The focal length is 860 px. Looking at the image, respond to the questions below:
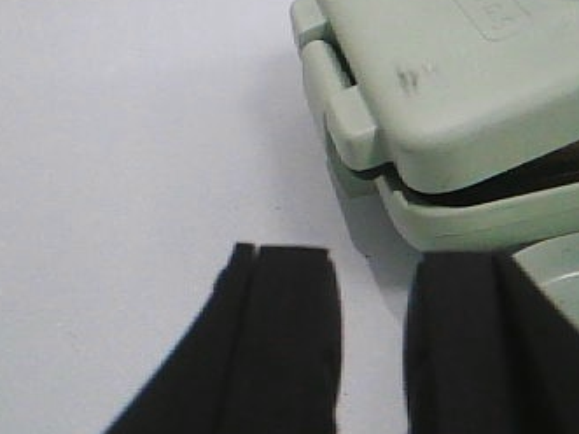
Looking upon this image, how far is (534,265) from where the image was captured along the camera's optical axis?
43.0cm

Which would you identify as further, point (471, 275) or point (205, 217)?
point (205, 217)

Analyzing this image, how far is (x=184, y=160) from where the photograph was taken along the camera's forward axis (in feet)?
1.91

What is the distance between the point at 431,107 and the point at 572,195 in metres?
0.08

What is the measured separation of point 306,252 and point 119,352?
1.189ft

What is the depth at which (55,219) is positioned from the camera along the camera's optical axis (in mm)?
550

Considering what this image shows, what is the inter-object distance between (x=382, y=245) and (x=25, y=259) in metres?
0.21

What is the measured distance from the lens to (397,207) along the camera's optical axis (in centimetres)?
42.5

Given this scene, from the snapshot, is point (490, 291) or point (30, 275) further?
point (30, 275)

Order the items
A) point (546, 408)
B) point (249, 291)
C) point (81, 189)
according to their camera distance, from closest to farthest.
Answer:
point (546, 408)
point (249, 291)
point (81, 189)

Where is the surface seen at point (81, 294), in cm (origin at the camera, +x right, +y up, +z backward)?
(-11.2, -4.1, -49.3)

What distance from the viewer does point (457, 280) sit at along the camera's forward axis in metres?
0.11

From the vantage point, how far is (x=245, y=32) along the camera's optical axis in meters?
0.71

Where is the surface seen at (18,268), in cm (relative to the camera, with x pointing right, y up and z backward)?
(-15.3, -2.7, -51.9)

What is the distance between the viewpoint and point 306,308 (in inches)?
3.90

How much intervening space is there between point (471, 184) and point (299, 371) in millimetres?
343

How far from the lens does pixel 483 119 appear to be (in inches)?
15.33

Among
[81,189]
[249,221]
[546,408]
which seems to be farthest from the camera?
[81,189]

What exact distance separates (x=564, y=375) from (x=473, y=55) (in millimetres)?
358

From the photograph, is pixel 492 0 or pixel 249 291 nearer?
pixel 249 291

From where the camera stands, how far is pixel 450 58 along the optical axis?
0.43m

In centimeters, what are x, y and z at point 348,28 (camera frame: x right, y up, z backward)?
(3.4, 10.8, -48.8)

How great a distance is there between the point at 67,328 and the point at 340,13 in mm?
230
